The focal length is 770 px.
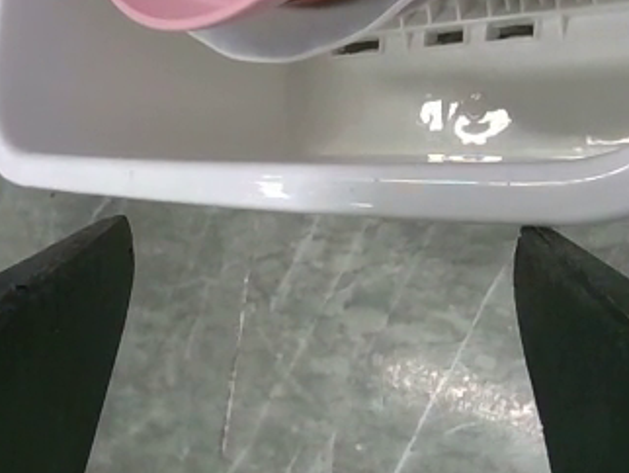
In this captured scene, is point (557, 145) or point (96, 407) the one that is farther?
point (557, 145)

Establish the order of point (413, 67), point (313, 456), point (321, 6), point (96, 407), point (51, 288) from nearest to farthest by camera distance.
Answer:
1. point (51, 288)
2. point (96, 407)
3. point (321, 6)
4. point (413, 67)
5. point (313, 456)

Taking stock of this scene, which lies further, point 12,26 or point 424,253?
point 424,253

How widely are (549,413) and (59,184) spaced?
0.579ft

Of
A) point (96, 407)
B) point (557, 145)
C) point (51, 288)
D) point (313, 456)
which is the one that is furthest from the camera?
point (313, 456)

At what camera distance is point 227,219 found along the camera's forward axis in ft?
1.470

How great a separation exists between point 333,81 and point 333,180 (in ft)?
0.686

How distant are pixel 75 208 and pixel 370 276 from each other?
27.2cm

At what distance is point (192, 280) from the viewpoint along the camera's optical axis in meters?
0.469

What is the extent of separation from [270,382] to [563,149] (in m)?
0.207

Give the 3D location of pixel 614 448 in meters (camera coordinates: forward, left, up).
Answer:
(0.093, -0.036, -0.025)

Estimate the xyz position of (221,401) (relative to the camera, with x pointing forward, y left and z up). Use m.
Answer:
(0.448, 0.052, -0.092)

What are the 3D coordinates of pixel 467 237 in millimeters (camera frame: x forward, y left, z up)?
(341, -68, 0)

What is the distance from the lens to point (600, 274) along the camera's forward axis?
4.32 inches

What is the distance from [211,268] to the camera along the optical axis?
1.498 ft

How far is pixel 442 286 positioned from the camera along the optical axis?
34.9 cm

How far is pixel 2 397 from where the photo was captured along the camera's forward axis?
0.326 ft

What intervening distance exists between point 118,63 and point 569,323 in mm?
250

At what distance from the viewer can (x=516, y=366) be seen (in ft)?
1.063

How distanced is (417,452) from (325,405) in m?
0.057

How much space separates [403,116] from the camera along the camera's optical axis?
1.120 feet

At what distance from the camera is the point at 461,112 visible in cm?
32.1

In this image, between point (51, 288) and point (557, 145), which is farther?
point (557, 145)
